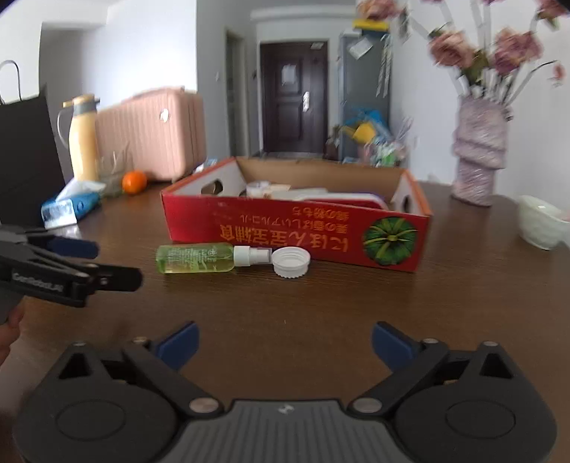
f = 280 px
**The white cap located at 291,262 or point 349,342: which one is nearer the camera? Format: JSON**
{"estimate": "point 349,342"}

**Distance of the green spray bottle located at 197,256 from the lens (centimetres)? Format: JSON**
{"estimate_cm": 28.1}

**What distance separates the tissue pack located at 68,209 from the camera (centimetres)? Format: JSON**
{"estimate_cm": 44.5}

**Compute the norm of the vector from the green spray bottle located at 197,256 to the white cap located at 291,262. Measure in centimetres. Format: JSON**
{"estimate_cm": 9.9}

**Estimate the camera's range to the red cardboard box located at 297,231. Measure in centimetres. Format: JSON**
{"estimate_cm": 30.1}

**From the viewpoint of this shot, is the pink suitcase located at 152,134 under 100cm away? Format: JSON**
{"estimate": true}

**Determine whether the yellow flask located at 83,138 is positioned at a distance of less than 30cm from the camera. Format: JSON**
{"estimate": false}

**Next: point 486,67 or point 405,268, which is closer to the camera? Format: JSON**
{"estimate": "point 405,268"}

